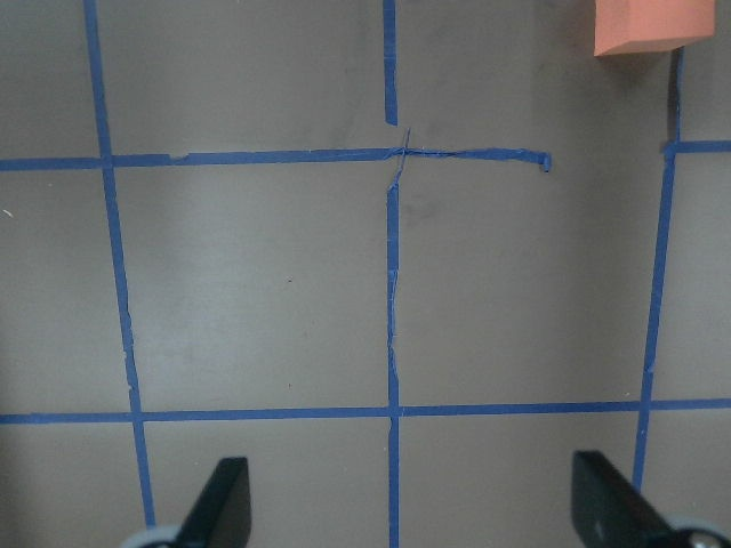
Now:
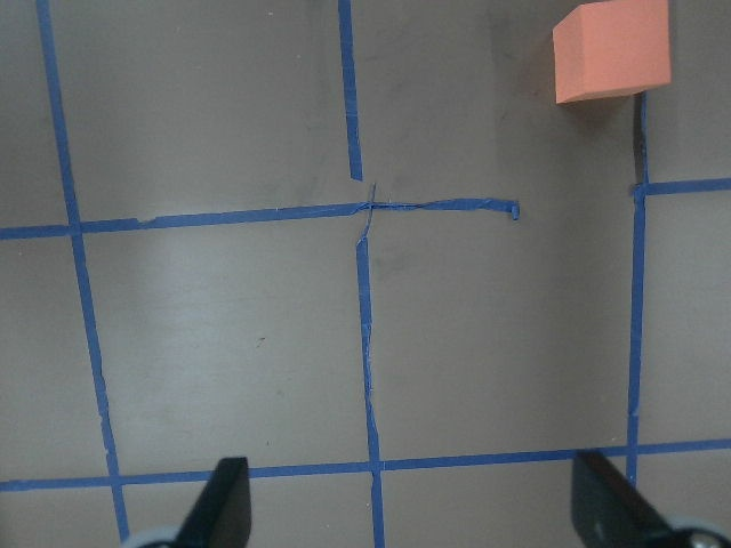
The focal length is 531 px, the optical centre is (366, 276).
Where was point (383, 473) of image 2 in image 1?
[401, 418]
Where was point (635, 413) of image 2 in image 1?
[651, 370]
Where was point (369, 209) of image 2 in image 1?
[402, 155]
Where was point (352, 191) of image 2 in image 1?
[386, 135]
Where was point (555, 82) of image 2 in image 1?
[595, 34]
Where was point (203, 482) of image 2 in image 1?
[224, 421]
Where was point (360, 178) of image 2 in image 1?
[395, 123]
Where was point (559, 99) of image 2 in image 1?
[597, 52]
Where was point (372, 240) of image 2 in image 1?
[403, 186]
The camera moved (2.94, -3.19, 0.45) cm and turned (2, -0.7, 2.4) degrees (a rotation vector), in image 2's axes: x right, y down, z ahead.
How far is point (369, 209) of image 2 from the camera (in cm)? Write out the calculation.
In image 1: (402, 155)
Lens distortion: small
Corrected for the turn = (402, 155) rotated by (-2, 0.7, -2.4) degrees = (404, 173)
Disparity in y = 173 - 209 = -36 px
Pixels from centre = 173 - 276 = -103 px
Depth = (focal length · move down - pixels from centre · move ahead) / disparity = (531 · (-3.19) - (-103) · 0.45) / (-36) = (-1693.89 - (-46.35)) / (-36) = -1647.54 / (-36) = 45.8 cm
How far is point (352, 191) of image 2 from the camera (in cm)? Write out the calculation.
In image 1: (386, 135)
Lens distortion: small
Corrected for the turn = (386, 135) rotated by (-2, 0.7, -2.4) degrees = (387, 154)
Disparity in y = 154 - 191 = -37 px
Pixels from centre = 154 - 276 = -122 px
Depth = (focal length · move down - pixels from centre · move ahead) / disparity = (531 · (-3.19) - (-122) · 0.45) / (-37) = (-1693.89 - (-54.9)) / (-37) = -1638.99 / (-37) = 44.3 cm
